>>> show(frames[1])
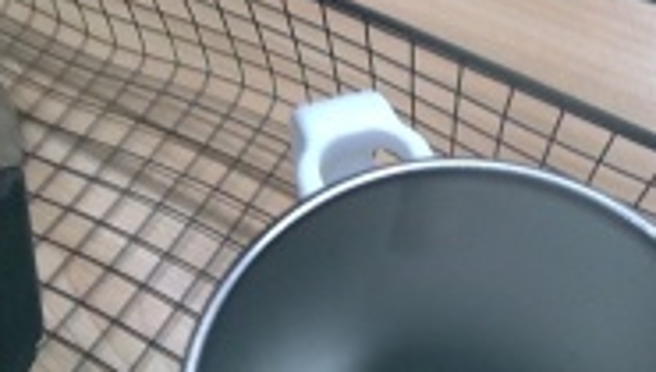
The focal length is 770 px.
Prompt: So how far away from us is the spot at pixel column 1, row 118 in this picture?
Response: approx. 0.24 metres

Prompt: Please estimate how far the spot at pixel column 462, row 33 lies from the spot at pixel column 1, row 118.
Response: approx. 0.17 metres

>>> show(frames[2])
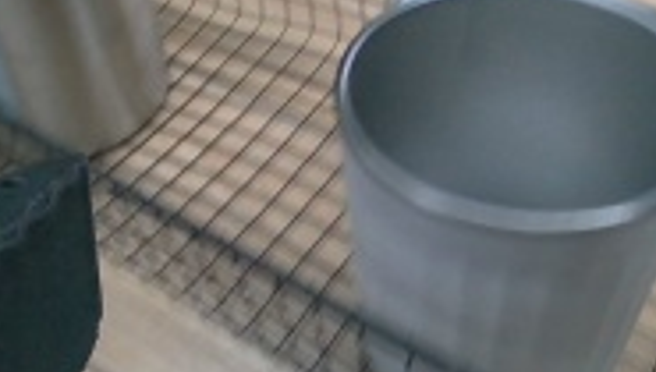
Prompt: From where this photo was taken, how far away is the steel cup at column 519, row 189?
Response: approx. 0.25 metres

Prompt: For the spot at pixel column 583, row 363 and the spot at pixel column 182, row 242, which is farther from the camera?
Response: the spot at pixel column 182, row 242

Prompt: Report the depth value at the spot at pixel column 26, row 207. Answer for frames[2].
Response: approx. 0.08 metres

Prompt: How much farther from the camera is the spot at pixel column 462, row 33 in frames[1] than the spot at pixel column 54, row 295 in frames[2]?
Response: 0.21 metres

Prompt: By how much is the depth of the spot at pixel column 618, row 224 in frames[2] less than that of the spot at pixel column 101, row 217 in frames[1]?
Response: 0.10 metres

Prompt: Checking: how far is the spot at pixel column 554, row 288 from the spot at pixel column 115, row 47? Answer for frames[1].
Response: approx. 0.20 metres

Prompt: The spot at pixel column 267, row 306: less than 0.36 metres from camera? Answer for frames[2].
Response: yes

